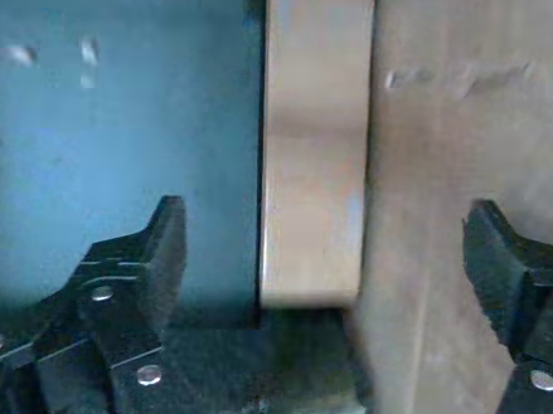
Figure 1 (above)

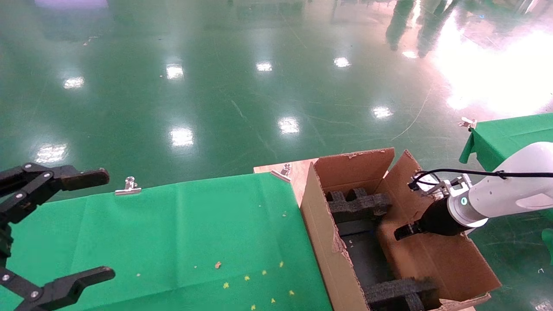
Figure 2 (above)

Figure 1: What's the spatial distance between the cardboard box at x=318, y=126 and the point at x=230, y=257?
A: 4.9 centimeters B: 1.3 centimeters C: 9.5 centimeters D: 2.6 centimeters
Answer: C
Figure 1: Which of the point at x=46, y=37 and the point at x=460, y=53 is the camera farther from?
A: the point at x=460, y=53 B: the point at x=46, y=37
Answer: B
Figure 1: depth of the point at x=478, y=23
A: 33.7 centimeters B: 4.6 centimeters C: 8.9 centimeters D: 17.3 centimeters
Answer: D
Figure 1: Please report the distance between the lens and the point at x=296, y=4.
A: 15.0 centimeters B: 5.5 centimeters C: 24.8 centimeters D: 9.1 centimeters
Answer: C
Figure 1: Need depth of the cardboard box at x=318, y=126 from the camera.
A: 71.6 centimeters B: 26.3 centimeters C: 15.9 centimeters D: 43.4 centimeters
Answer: B
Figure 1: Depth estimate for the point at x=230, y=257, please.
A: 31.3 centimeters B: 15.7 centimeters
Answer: A
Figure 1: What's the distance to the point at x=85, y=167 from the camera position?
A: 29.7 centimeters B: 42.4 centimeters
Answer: A
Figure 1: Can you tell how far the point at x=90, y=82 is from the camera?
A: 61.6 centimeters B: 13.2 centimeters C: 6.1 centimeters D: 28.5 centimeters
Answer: D
